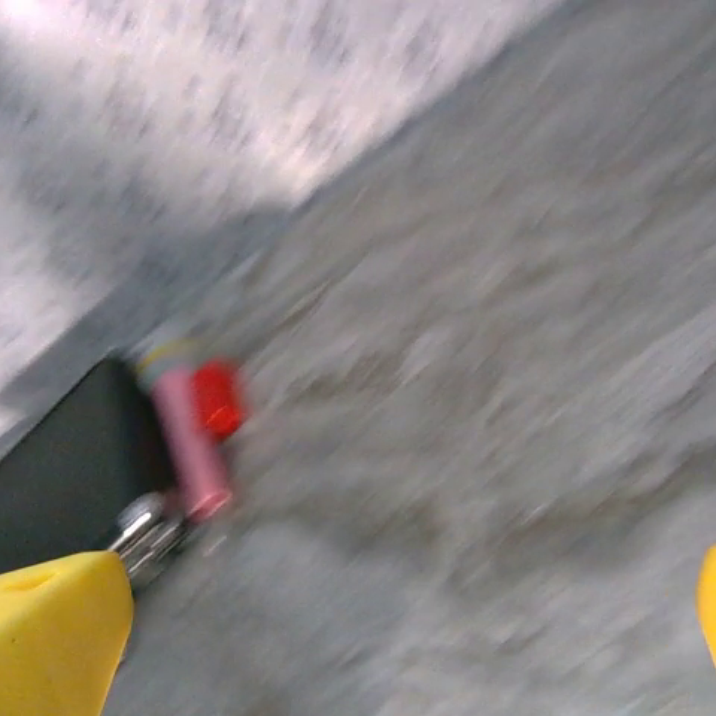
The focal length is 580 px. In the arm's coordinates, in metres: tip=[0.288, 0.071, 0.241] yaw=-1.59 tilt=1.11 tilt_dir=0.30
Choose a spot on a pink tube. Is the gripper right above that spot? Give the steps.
Pink tube: at (202, 470)
Where the gripper would land: (691, 672)
Gap right in the image ≈ -0.318 m
Gap up in the image ≈ 0.158 m
Image right, in the arm's axes = (cos(yaw), sin(yaw)) = (cos(-1.59), sin(-1.59)) = (-0.019, -1.000)
Image up, in the arm's axes = (-sin(yaw), cos(yaw)) = (1.000, -0.019)
Move = gap right × image right + gap up × image up = -0.318 × (-0.019, -1.000) + 0.158 × (1.000, -0.019) = (0.164, 0.315) m
Target = tip + move = (0.288, 0.071) + (0.164, 0.315) = (0.452, 0.386) m
Distance to move = √(0.164² + 0.315²) = 0.355 m
Lined up (within 0.02 m)? 0.355 ≥ 0.02, so no
